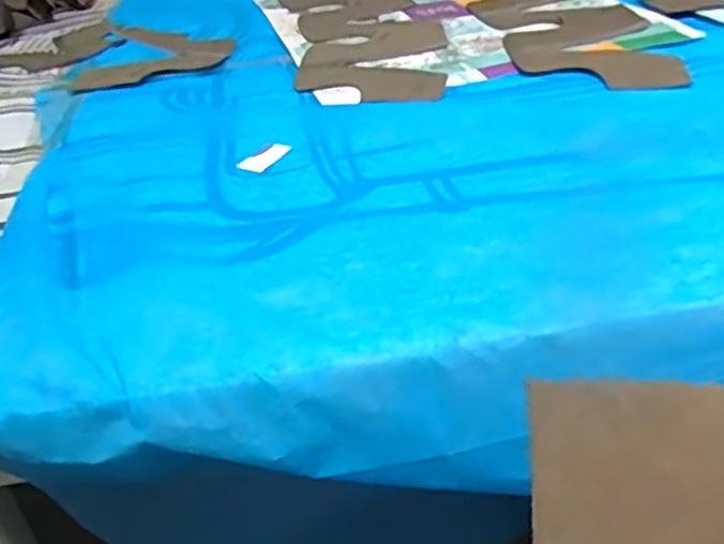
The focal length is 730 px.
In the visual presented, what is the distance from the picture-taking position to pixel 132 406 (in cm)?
35.2

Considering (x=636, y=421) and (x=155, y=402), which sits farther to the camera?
(x=155, y=402)

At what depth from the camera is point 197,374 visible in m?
0.36

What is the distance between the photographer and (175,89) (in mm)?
747

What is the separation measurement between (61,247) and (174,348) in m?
0.15

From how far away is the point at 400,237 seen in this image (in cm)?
46.3

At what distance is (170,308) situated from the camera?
39.9 centimetres

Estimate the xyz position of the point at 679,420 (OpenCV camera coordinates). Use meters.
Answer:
(0.075, 0.035, 0.172)

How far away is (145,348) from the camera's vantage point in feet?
1.23

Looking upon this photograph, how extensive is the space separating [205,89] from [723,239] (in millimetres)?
514

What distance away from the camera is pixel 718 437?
171 millimetres

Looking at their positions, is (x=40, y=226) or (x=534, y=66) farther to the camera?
(x=534, y=66)

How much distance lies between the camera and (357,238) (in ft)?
1.54

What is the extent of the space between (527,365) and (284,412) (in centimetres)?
12.5

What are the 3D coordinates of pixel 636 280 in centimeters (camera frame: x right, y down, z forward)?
(15.3, 0.4, 40.7)

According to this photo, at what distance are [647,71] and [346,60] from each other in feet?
0.99

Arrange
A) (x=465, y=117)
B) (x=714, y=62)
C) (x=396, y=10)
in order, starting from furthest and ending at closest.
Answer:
(x=396, y=10) → (x=714, y=62) → (x=465, y=117)

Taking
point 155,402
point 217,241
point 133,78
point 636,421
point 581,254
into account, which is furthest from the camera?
point 133,78

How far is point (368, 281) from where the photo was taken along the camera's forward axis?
421 millimetres

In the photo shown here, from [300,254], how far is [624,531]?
317mm

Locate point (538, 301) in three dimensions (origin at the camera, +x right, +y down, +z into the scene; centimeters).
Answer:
(9.5, 1.6, 39.4)

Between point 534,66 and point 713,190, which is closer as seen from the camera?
point 713,190

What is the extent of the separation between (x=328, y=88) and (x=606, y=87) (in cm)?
26.3
